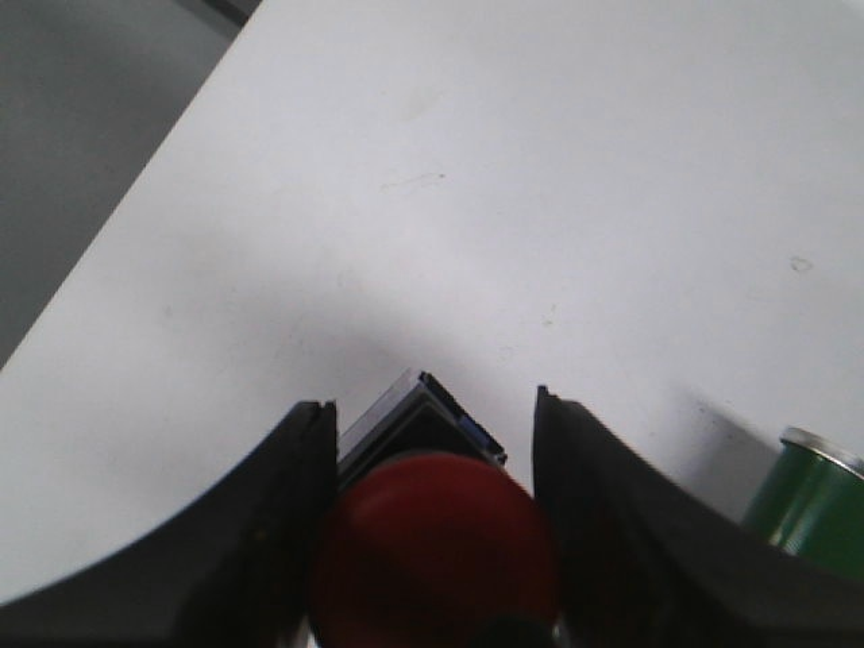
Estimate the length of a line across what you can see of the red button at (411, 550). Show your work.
Real size ~ 3.6 cm
Edges: (321, 550), (551, 550)
Size in pixels = 551 - 321 = 230 px
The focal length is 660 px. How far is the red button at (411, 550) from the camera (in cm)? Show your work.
Depth = focal length * real size / size in pixels = 660 * 3.6 / 230 = 10.3 cm
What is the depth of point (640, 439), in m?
0.26
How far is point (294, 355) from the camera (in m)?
0.24
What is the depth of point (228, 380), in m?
0.24
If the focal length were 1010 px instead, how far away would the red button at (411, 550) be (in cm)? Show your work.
Depth = focal length * real size / size in pixels = 1010 * 3.6 / 230 = 15.8 cm
